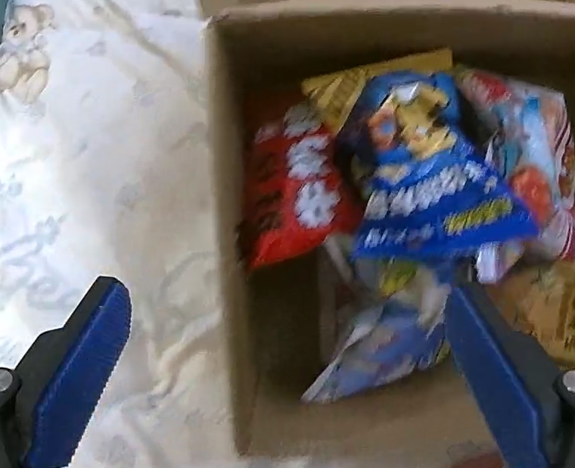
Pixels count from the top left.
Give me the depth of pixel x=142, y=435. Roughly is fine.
26 centimeters

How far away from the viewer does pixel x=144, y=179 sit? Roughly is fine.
33 centimeters

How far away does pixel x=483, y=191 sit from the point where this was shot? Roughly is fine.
18 centimeters

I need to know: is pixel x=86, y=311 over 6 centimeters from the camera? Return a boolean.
true

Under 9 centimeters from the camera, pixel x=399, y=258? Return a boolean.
false

